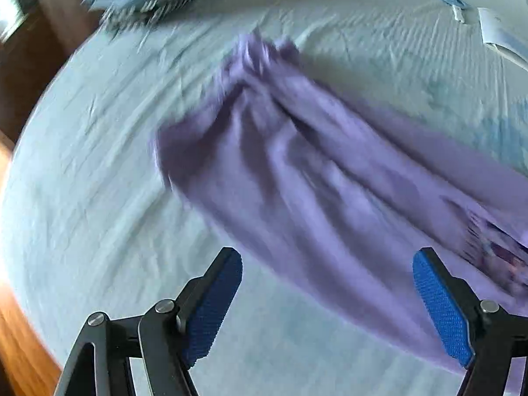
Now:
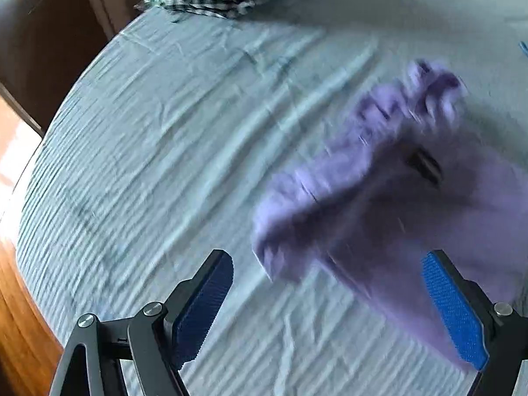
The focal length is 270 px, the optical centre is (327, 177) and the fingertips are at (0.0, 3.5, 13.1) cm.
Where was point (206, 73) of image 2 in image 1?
[125, 71]
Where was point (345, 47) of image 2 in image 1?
[233, 28]
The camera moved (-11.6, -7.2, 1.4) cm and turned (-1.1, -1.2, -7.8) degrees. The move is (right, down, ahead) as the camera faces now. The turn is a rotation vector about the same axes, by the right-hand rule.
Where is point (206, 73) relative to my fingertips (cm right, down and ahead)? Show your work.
Same point in image 1: (125, 71)
Lens distortion: too large to triangulate
Depth by eye ≈ 26.1 cm
Right of the camera ≈ -13.4 cm
Down from the camera ≈ -11.6 cm
Offset = (right, down, depth) - fingertips = (-13.4, -11.6, 26.1) - (0.0, 3.5, 13.1) = (-13.4, -15.1, 13.0) cm
Is that point where the fingertips would close? no
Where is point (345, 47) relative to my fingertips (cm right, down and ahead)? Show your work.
Same point in image 1: (233, 28)
Lens distortion: too large to triangulate
Depth by eye ≈ 30.3 cm
Right of the camera ≈ 2.3 cm
Down from the camera ≈ -16.0 cm
Offset = (right, down, depth) - fingertips = (2.3, -16.0, 30.3) - (0.0, 3.5, 13.1) = (2.3, -19.5, 17.2) cm
Is that point where the fingertips would close? no
